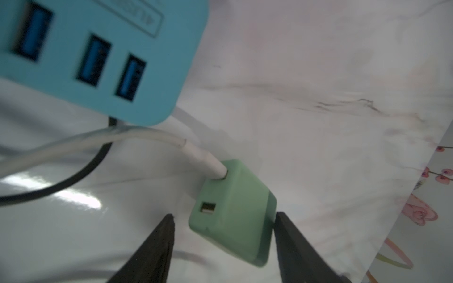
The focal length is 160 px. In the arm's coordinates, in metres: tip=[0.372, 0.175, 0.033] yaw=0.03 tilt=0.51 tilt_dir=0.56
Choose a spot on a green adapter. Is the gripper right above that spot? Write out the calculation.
Green adapter: at (235, 220)
Where the gripper would land: (222, 226)
Offset right in the picture ≈ -0.001 m
Offset up in the picture ≈ 0.015 m
Picture right, in the arm's axes = (cos(yaw), sin(yaw)) = (cos(0.03), sin(0.03)) = (1.000, 0.030)
Picture up, in the arm's axes = (-sin(yaw), cos(yaw)) = (-0.030, 1.000)
Move = offset right × picture right + offset up × picture up = -0.001 × (1.000, 0.030) + 0.015 × (-0.030, 1.000) = (-0.001, 0.015) m
Target = tip + move = (0.372, 0.175) + (-0.001, 0.015) = (0.371, 0.190) m
Length of the move = √((-0.001)² + 0.015²) = 0.015 m
Lined up (within 0.02 m)? 0.015 < 0.02, so yes
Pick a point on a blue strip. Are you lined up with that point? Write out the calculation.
Blue strip: at (171, 61)
Where the gripper would land: (222, 226)
Offset right in the picture ≈ -0.027 m
Offset up in the picture ≈ 0.081 m
Picture right, in the arm's axes = (cos(yaw), sin(yaw)) = (cos(0.03), sin(0.03)) = (1.000, 0.030)
Picture up, in the arm's axes = (-sin(yaw), cos(yaw)) = (-0.030, 1.000)
Move = offset right × picture right + offset up × picture up = -0.027 × (1.000, 0.030) + 0.081 × (-0.030, 1.000) = (-0.029, 0.080) m
Target = tip + move = (0.372, 0.175) + (-0.029, 0.080) = (0.343, 0.255) m
Length of the move = √((-0.029)² + 0.080²) = 0.085 m
Lined up (within 0.02 m)? 0.085 ≥ 0.02, so no
